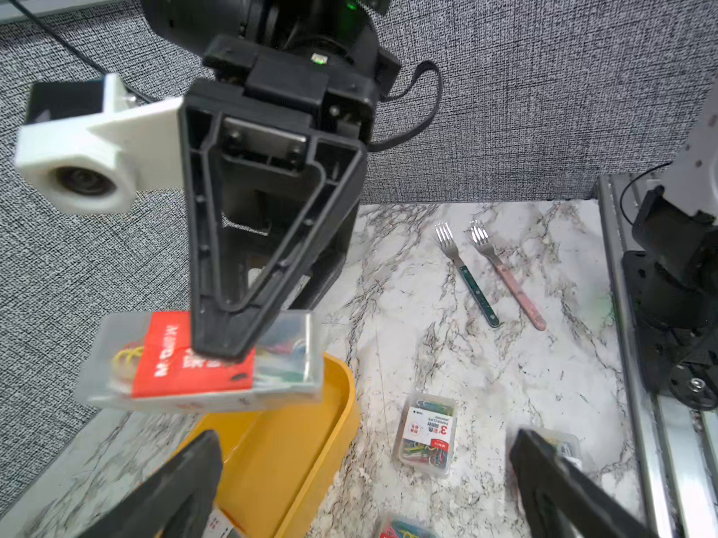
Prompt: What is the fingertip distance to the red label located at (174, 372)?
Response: Straight-line range from the fingertips to the red label located at (174, 372): 60 mm.

